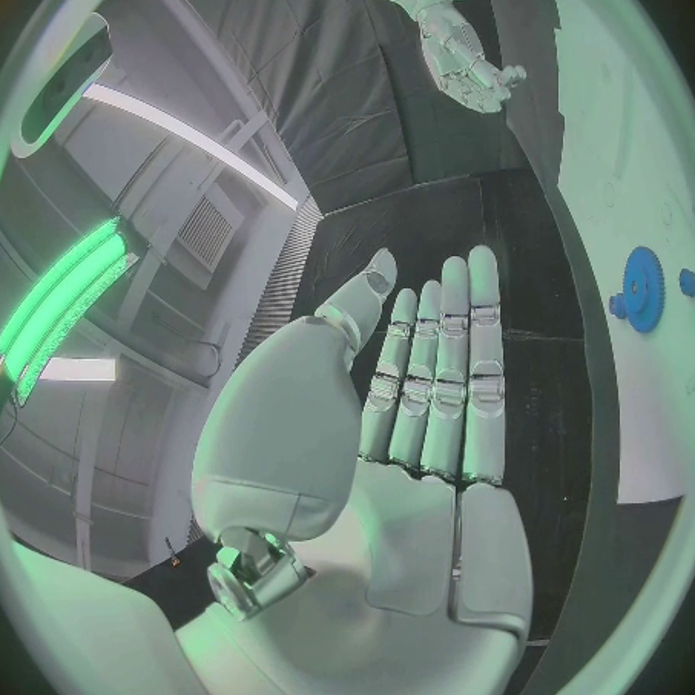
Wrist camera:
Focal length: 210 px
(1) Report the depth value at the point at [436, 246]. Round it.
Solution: 0.9 m.
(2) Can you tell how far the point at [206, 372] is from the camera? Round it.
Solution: 1.4 m.
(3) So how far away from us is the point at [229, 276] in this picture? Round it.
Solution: 1.7 m.
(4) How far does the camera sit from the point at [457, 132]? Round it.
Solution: 0.8 m.
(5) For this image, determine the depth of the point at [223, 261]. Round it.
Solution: 1.6 m.
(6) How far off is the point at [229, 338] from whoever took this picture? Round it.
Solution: 1.4 m.
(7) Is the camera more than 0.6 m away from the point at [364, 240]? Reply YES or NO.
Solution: YES.
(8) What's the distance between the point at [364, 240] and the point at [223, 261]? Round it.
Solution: 1.3 m.
